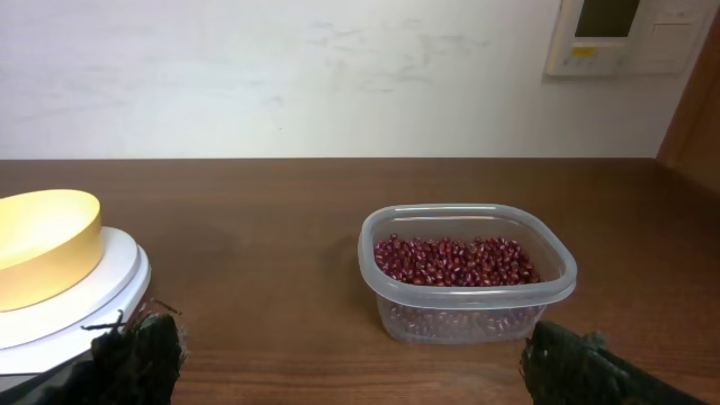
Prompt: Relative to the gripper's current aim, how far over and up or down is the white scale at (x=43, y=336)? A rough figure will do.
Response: 9 in to the left, 5 in down

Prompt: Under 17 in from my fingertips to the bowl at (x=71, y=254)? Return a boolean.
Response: True

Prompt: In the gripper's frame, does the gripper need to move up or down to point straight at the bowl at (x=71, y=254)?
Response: Down

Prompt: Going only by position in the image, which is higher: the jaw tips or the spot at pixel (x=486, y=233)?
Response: The spot at pixel (x=486, y=233)

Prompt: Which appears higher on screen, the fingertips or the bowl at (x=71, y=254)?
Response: The bowl at (x=71, y=254)

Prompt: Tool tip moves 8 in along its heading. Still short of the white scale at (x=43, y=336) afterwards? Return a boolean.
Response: False

